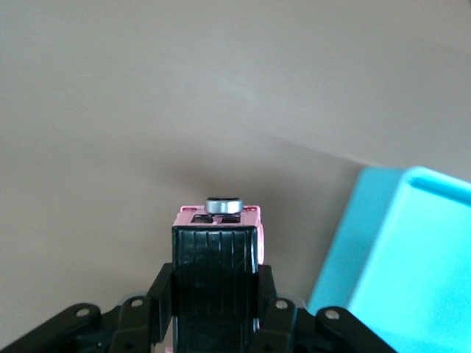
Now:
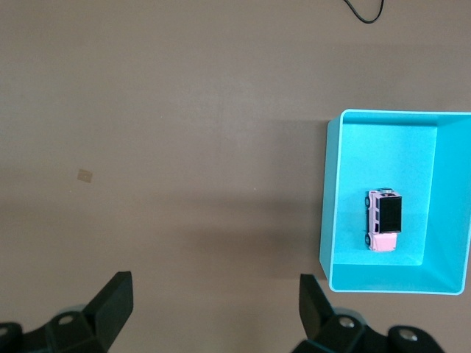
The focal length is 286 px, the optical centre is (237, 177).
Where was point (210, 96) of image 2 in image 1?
[175, 64]
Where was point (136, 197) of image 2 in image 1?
[4, 199]
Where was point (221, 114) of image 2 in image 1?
[185, 100]
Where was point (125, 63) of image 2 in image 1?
out of view
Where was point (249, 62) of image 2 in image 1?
[259, 24]
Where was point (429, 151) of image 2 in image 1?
out of view
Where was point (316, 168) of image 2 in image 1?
[319, 236]
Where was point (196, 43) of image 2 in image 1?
out of view
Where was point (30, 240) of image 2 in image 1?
out of view
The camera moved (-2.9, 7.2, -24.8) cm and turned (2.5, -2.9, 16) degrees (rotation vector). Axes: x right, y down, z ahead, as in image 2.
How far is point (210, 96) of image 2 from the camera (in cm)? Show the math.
Same point in image 1: (175, 64)
Lens distortion: small
Corrected for the turn = (175, 64) rotated by (-2.5, 2.9, -16) degrees = (164, 98)
Disparity in x = 164 - 210 = -46 px
Pixels from centre = 164 - 237 = -73 px
Depth = (focal length * move right - pixels from centre * move ahead) / disparity = (286 * (-2.9) - (-73) * (-24.8)) / (-46) = (-829.4 - 1810.4) / (-46) = -2639.8 / (-46) = 57.4 cm
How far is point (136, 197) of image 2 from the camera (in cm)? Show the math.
Same point in image 1: (4, 199)
Lens distortion: small
Corrected for the turn = (4, 199) rotated by (-2.5, 2.9, -16) degrees = (41, 270)
Disparity in x = 41 - 136 = -95 px
Pixels from centre = 41 - 237 = -196 px
Depth = (focal length * move right - pixels from centre * move ahead) / disparity = (286 * (-2.9) - (-196) * (-24.8)) / (-95) = (-829.4 - 4860.8) / (-95) = -5690.2 / (-95) = 59.9 cm
